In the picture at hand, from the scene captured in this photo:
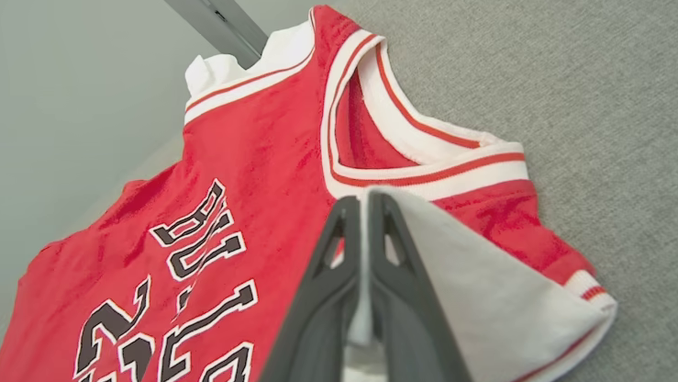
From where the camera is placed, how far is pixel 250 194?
261 mm

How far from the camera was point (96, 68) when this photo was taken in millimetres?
636

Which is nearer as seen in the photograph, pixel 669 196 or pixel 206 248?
pixel 669 196

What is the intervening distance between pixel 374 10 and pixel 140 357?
0.874 feet

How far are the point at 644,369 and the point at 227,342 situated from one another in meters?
0.163

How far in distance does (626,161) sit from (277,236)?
0.156 meters

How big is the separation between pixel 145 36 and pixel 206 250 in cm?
48.5

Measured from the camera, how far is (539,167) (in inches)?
6.97

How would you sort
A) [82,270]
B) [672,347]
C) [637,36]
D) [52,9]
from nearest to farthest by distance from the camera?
[672,347]
[637,36]
[82,270]
[52,9]

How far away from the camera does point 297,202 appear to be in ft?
0.767

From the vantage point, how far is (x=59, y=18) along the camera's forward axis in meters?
0.584

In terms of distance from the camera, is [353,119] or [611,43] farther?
[353,119]

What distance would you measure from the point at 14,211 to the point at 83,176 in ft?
0.467

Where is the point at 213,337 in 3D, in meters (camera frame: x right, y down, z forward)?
(-0.060, 0.070, 0.219)

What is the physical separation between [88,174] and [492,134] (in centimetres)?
72.6

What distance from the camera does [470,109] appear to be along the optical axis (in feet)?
0.702

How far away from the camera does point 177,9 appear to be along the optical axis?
0.608 meters

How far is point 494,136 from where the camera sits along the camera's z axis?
0.194 meters

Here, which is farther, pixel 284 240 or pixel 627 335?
pixel 284 240

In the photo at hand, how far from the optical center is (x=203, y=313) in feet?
0.761

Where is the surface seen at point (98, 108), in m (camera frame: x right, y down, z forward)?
(-0.362, -0.124, 0.676)

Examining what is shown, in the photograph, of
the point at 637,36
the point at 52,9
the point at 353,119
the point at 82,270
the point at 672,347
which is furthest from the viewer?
the point at 52,9

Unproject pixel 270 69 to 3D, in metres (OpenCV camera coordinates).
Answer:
(-0.049, -0.086, 0.316)
